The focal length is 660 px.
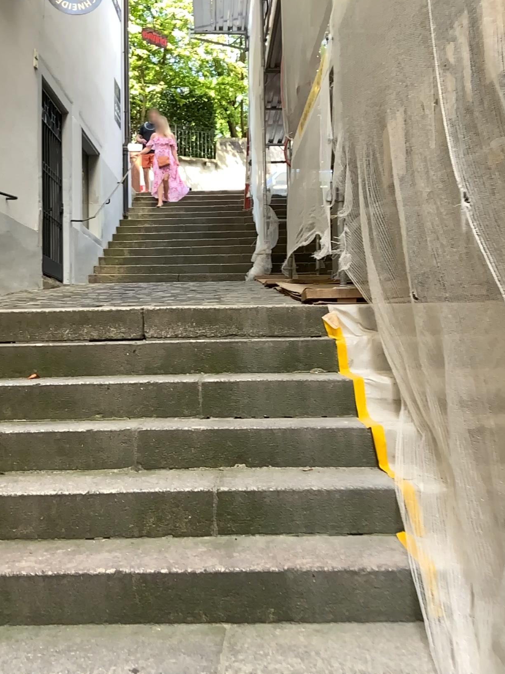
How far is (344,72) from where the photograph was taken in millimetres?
3367

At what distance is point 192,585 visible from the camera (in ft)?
6.43

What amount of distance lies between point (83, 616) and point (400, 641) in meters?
0.91

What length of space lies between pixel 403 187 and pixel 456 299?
0.65 m

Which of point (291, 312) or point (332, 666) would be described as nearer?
point (332, 666)

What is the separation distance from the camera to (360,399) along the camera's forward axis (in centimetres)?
281

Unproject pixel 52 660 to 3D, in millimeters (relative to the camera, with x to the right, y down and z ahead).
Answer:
(-524, 846, 1751)

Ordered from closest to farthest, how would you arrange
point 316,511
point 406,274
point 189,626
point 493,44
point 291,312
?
point 493,44 → point 189,626 → point 316,511 → point 406,274 → point 291,312

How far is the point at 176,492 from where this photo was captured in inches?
90.6

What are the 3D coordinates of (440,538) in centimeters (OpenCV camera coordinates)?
(58, 62, 204)

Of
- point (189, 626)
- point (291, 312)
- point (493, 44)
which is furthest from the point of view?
point (291, 312)

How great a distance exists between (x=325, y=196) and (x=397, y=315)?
1.60 m

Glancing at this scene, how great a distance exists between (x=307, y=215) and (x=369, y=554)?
9.70ft

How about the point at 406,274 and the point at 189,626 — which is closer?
the point at 189,626

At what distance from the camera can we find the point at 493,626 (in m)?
1.51

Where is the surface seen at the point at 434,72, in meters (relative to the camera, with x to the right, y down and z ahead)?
(0.58, -0.84, 2.09)

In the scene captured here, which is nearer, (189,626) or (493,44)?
(493,44)

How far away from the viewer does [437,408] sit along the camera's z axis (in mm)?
2201

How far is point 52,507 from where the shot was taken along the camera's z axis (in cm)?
229

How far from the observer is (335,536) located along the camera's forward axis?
7.24 feet

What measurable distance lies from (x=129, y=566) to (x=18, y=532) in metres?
0.49

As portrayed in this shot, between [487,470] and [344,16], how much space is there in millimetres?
2589

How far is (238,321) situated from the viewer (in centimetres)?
342
